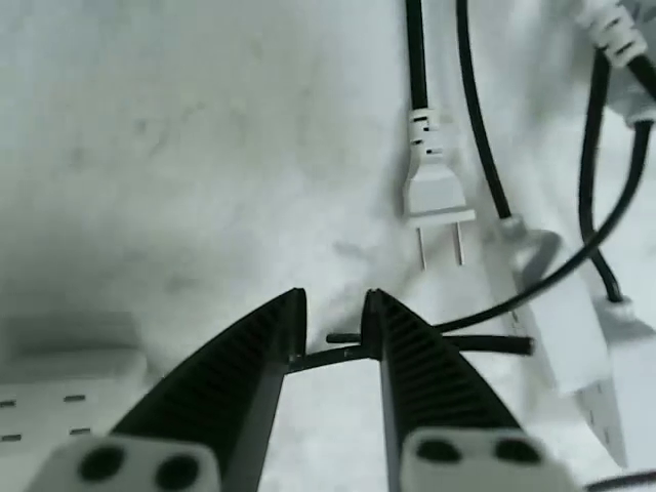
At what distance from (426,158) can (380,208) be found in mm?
24

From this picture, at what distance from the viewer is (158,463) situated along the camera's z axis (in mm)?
71

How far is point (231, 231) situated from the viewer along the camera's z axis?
0.165 meters

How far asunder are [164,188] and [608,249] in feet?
0.532

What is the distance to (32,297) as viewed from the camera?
0.166m

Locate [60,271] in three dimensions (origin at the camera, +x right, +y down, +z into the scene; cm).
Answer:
(-9.2, 1.1, 16.5)

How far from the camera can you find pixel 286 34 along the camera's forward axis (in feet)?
0.507

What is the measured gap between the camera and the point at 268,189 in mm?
163

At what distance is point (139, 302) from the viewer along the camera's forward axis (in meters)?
0.168

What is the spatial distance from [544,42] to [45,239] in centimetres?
18.4

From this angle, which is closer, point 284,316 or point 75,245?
point 284,316

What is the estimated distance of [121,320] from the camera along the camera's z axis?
16.9cm

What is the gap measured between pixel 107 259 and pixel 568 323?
0.153 meters

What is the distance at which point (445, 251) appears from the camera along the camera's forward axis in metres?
0.169

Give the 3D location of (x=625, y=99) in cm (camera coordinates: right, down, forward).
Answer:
(9.1, -4.2, 13.9)

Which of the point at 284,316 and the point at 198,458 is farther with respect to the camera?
the point at 284,316

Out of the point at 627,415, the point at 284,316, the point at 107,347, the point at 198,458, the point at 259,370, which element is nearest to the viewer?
the point at 198,458

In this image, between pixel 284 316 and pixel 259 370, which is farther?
pixel 284 316

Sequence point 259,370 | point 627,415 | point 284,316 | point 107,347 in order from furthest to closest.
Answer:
point 107,347 > point 627,415 > point 284,316 > point 259,370

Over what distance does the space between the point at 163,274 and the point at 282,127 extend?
0.067 meters

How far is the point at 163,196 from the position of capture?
162 mm

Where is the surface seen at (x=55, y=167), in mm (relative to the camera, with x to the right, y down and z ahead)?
(-91, -25, 160)

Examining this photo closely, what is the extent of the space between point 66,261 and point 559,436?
199 millimetres
